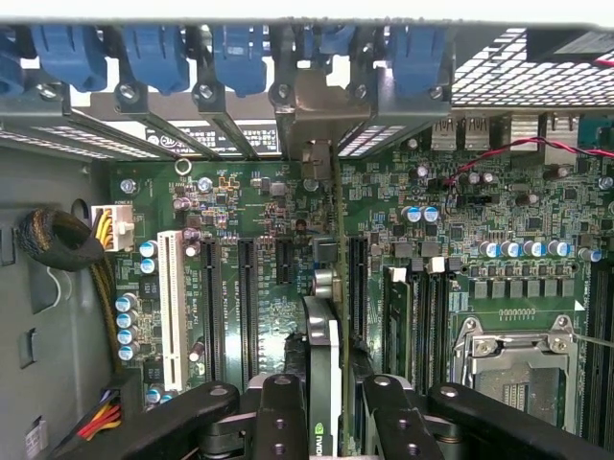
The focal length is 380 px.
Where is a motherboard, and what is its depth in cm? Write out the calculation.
Pixel: (470, 272)
Edge pixels: (115, 259), (593, 292)
Span in the image = √((593 - 115)² + (292 - 259)²) = 479 px
Real span ≈ 27.6 cm
Distance = focal length × real span / span in the image = 380 × 27.6 / 479 = 21.9 cm
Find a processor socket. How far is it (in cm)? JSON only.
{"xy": [525, 369], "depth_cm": 22.1}
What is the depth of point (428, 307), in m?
0.216
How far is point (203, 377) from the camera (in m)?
0.215
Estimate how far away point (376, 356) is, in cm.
21.8
